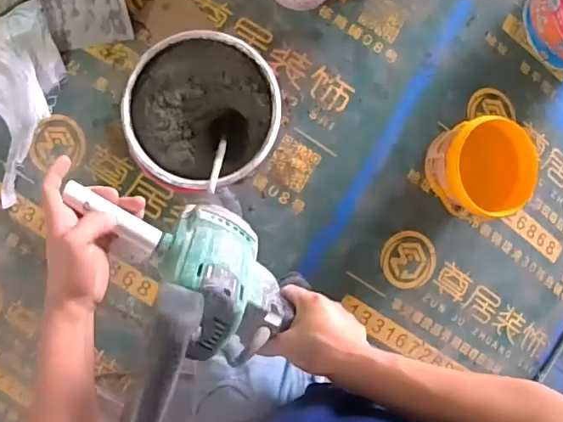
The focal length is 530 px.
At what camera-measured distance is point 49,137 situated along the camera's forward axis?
1272mm

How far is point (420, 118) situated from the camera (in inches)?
54.88

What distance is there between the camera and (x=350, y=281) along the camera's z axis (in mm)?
1401

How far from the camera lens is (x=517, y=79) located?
1422 mm

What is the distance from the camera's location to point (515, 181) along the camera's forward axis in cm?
125.9

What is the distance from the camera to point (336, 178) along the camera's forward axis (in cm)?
136.2

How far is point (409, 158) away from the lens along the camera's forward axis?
1.402 metres

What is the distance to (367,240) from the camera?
1.393 meters
